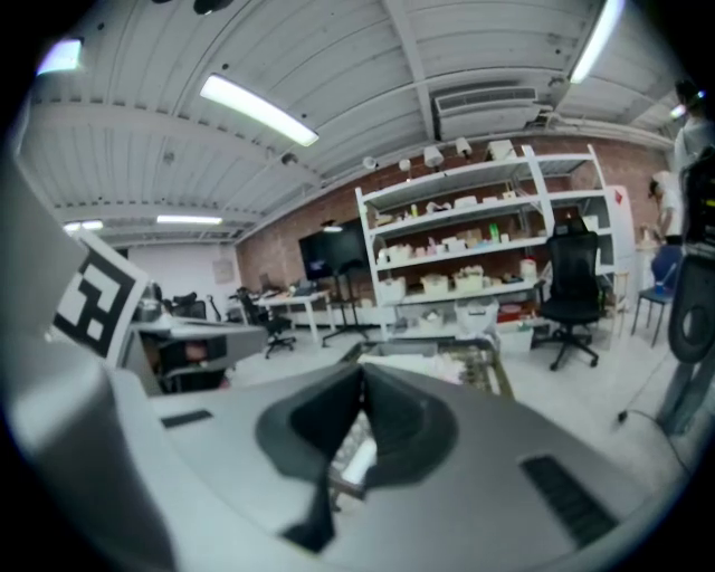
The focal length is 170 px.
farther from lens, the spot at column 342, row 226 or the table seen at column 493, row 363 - the spot at column 342, row 226
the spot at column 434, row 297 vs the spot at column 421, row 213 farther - the spot at column 421, row 213
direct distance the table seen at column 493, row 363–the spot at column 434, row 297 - 1.23 m
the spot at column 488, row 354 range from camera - 0.51 m
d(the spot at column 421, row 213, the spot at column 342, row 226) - 1.11 m
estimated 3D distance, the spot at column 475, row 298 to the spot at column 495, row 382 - 1.69 m
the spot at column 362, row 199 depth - 1.87 m
